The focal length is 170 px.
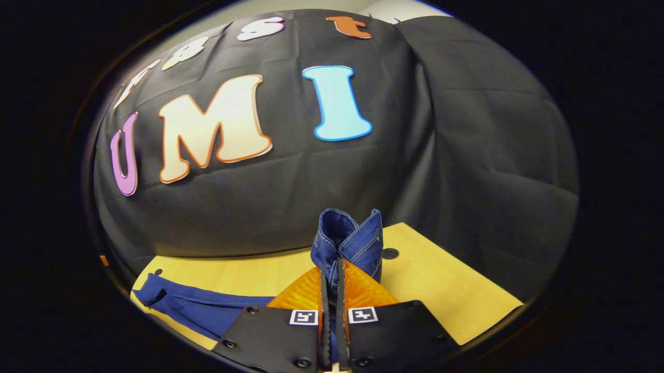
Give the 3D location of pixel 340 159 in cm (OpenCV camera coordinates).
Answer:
(2.1, -10.2, 47.0)

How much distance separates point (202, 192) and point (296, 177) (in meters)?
0.313

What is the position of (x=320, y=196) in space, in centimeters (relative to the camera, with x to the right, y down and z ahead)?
(-3.6, 1.9, 49.7)

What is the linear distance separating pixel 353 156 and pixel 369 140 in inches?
3.07

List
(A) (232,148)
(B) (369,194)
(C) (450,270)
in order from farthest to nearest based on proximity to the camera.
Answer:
1. (B) (369,194)
2. (A) (232,148)
3. (C) (450,270)

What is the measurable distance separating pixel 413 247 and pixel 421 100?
600mm

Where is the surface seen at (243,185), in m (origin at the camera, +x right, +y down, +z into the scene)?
(-0.262, -0.016, 0.434)

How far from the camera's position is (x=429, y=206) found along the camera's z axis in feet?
2.163

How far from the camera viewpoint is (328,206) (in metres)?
0.515

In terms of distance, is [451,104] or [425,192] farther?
[425,192]

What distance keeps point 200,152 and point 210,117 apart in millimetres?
126

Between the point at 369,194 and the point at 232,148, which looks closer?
the point at 232,148

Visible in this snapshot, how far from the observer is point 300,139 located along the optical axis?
440 mm

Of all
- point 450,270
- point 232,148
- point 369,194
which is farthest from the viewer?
point 369,194

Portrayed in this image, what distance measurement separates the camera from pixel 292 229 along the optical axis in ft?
1.681

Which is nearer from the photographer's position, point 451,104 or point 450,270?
point 450,270

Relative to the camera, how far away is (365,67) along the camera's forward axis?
0.404 m

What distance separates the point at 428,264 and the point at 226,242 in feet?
2.130

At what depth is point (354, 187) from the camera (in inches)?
20.11

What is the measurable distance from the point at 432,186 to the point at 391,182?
219mm

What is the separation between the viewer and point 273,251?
1.698 feet

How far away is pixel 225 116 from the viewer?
1.203ft

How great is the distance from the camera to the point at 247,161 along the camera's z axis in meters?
0.422
